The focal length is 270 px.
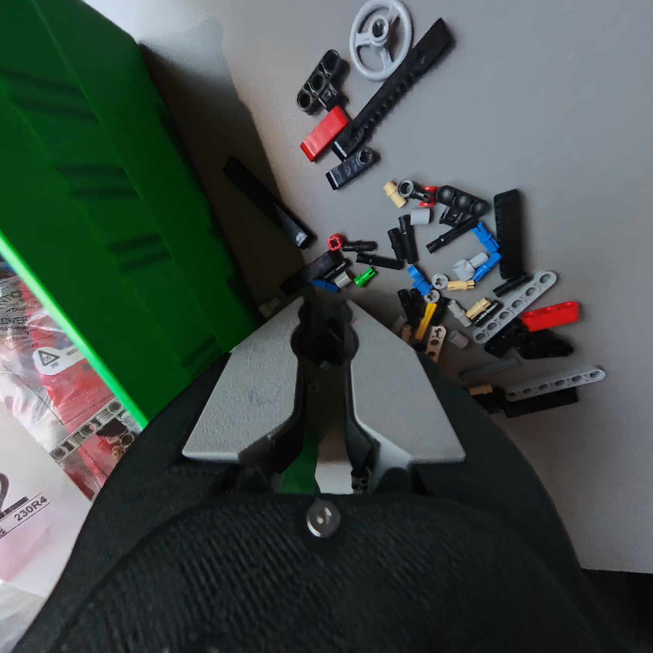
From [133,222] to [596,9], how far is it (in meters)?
0.176

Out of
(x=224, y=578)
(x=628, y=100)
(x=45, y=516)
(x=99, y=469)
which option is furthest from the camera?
(x=99, y=469)

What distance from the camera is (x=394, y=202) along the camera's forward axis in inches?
5.09

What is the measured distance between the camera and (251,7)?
11.1cm

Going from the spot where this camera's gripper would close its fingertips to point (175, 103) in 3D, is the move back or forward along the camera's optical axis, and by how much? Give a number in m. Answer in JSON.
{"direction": "back", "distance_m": 0.019}

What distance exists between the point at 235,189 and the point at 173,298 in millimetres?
73

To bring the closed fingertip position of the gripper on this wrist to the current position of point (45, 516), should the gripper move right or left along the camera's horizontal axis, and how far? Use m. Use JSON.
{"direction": "left", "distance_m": 0.129}

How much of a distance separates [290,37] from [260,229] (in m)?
0.079

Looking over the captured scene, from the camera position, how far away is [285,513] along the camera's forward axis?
51mm

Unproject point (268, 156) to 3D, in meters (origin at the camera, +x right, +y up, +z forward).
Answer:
(-0.029, 0.084, 0.135)

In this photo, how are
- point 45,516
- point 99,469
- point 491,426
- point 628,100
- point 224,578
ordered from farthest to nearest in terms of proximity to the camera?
point 99,469 > point 45,516 > point 628,100 > point 491,426 > point 224,578

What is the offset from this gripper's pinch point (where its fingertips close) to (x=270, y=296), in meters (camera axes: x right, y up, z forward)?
(-0.034, 0.004, 0.018)

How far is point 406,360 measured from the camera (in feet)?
0.303

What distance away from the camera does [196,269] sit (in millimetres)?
126

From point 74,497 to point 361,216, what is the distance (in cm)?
19.5

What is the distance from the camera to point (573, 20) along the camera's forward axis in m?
0.095

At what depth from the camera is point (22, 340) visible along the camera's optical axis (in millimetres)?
127

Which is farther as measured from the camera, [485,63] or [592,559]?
[592,559]

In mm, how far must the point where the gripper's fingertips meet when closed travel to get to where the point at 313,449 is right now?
120

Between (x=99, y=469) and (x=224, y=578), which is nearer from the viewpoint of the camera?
(x=224, y=578)

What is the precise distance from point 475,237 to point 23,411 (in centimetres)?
23.2

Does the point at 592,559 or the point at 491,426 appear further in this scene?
the point at 592,559

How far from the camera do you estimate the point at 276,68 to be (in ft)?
0.390

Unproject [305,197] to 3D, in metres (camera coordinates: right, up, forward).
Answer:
(-0.011, 0.066, 0.140)

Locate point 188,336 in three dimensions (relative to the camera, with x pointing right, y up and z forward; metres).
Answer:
(-0.056, -0.004, 0.111)

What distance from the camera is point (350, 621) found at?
39 mm
